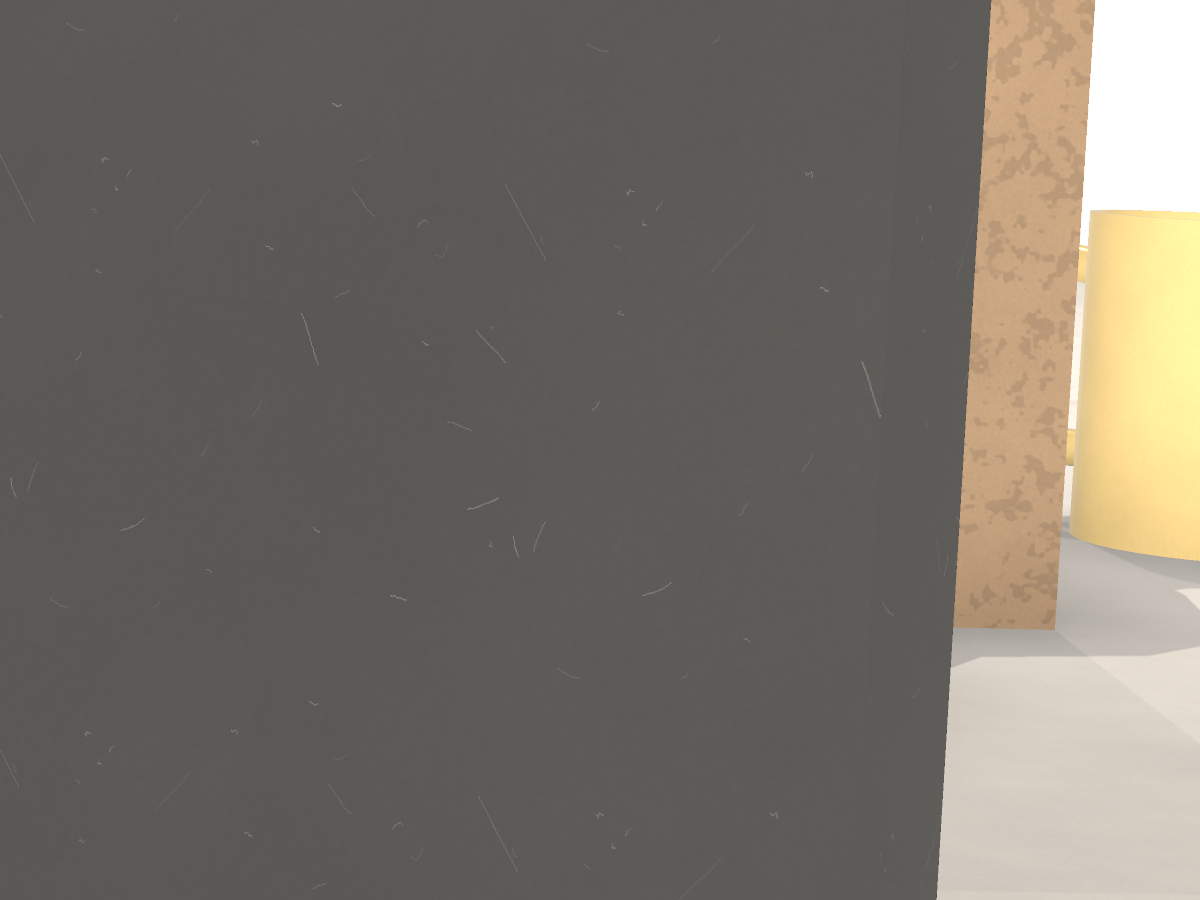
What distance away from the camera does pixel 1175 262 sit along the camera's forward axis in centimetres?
77.5

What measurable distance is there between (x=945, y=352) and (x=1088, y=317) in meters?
0.553

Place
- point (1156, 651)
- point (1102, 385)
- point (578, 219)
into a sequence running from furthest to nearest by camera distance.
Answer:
point (1102, 385) → point (1156, 651) → point (578, 219)

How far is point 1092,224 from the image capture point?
80.4 cm

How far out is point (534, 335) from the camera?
0.860 feet

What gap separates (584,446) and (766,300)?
2.1 centimetres

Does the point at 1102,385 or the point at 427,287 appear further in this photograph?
the point at 1102,385

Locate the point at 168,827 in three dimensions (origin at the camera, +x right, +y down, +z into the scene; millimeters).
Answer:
(-39, 34, 283)

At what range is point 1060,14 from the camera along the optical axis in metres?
0.647

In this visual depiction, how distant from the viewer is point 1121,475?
0.789 m

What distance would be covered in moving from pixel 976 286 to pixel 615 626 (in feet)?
1.315

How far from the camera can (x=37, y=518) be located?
0.939 feet

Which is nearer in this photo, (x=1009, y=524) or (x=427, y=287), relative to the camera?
(x=427, y=287)

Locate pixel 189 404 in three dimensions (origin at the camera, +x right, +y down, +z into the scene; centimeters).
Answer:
(-3.6, -0.4, 27.8)

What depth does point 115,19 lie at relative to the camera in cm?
27.8

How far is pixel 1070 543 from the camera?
2.619 feet

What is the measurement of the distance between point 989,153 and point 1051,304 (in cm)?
3.4

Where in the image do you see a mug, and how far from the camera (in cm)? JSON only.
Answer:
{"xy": [1139, 385], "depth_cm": 78.4}
